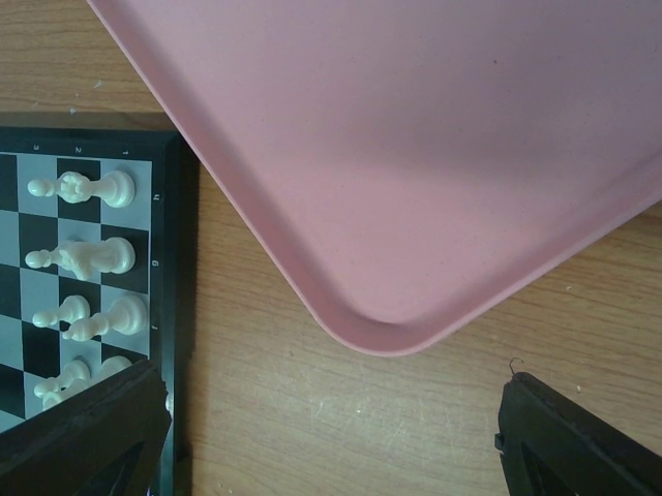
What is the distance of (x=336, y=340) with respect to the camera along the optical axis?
0.547 ft

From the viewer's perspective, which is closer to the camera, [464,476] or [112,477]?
[112,477]

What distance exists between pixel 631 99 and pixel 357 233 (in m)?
0.105

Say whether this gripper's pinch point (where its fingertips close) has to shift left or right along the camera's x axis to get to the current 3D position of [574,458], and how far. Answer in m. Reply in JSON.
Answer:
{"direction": "right", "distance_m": 0.038}

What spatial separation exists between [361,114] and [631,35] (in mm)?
93

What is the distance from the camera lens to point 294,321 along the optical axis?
0.190 m

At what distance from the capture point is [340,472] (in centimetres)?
18.9

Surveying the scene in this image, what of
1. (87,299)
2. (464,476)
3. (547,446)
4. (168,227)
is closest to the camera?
(547,446)

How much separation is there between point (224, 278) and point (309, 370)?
0.061 m

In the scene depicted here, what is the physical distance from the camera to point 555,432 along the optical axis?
69 millimetres

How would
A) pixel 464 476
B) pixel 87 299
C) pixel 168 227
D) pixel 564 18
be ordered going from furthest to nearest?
pixel 87 299 > pixel 168 227 > pixel 464 476 > pixel 564 18

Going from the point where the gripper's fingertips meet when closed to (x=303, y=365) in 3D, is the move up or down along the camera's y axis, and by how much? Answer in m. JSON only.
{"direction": "down", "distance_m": 0.022}

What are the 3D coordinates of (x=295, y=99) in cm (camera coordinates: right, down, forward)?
(-1.6, -6.4, 17.4)

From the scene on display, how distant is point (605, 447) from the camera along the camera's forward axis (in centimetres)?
5.9

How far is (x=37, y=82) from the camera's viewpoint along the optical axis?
0.758 ft

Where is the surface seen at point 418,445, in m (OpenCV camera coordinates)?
(0.037, 0.086, 0.174)

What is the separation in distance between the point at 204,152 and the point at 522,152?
0.428 ft

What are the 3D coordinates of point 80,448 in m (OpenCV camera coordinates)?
(-0.039, 0.031, 0.062)

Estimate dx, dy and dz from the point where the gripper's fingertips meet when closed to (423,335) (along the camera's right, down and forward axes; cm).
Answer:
(3.5, 0.1, 6.4)

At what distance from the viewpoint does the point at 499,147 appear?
148mm

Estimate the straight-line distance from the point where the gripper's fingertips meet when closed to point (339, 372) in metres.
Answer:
0.092

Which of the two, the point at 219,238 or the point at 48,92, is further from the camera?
the point at 48,92

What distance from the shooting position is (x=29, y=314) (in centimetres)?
23.1

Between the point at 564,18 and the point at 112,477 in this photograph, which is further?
the point at 564,18

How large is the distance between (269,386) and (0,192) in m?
0.189

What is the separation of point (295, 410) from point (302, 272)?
0.232ft

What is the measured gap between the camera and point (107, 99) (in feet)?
0.703
